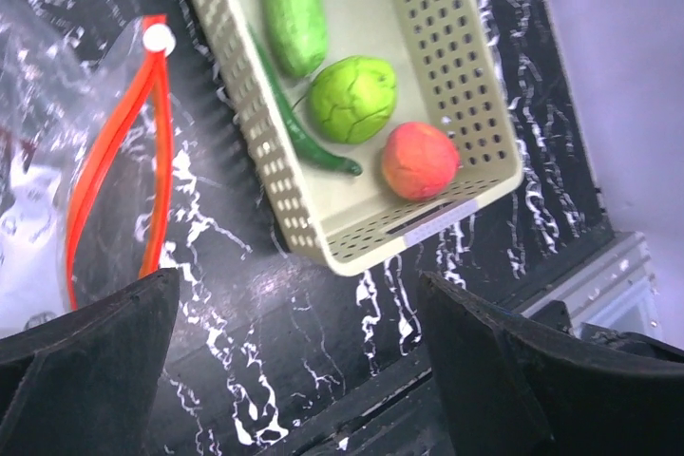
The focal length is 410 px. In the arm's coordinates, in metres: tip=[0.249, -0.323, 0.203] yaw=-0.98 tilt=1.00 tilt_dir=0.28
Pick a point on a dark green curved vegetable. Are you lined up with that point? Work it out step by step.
Dark green curved vegetable: at (308, 147)
Where the gripper would land if it went straight down: (195, 265)
Gap right in the image: about 0.083 m
Gap up in the image: about 0.096 m
Image right, in the arm's axes = (cos(yaw), sin(yaw)) = (cos(-0.98), sin(-0.98)) = (0.557, -0.830)
Image up, in the arm's axes = (-sin(yaw), cos(yaw)) = (0.830, 0.557)
Move = gap right * image right + gap up * image up = 0.083 * (0.557, -0.830) + 0.096 * (0.830, 0.557) = (0.126, -0.015) m
New position = tip + move = (0.249, -0.323) + (0.126, -0.015) = (0.375, -0.338) m
Length of the move = sqrt(0.126^2 + (-0.015)^2) = 0.127 m
Lined up (within 0.02 m)? 0.127 >= 0.02, so no
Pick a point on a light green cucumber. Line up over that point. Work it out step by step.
Light green cucumber: at (296, 21)
Where the gripper would land if it went straight down: (195, 265)
Gap right in the image: about 0.062 m
Gap up in the image: about 0.185 m
Image right, in the arm's axes = (cos(yaw), sin(yaw)) = (cos(-0.98), sin(-0.98)) = (0.557, -0.830)
Image up, in the arm's axes = (-sin(yaw), cos(yaw)) = (0.830, 0.557)
Move = gap right * image right + gap up * image up = 0.062 * (0.557, -0.830) + 0.185 * (0.830, 0.557) = (0.188, 0.052) m
New position = tip + move = (0.249, -0.323) + (0.188, 0.052) = (0.437, -0.271) m
Length of the move = sqrt(0.188^2 + 0.052^2) = 0.195 m
Lined up already (within 0.02 m)? 0.195 >= 0.02, so no
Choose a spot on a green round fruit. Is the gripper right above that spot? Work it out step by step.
Green round fruit: at (352, 89)
Where the gripper would land if it went straight down: (195, 265)
Gap right in the image: about 0.101 m
Gap up in the image: about 0.132 m
Image right, in the arm's axes = (cos(yaw), sin(yaw)) = (cos(-0.98), sin(-0.98)) = (0.557, -0.830)
Image up, in the arm's axes = (-sin(yaw), cos(yaw)) = (0.830, 0.557)
Move = gap right * image right + gap up * image up = 0.101 * (0.557, -0.830) + 0.132 * (0.830, 0.557) = (0.166, -0.010) m
New position = tip + move = (0.249, -0.323) + (0.166, -0.010) = (0.415, -0.333) m
Length of the move = sqrt(0.166^2 + (-0.010)^2) = 0.166 m
Lined up (within 0.02 m)? 0.166 >= 0.02, so no
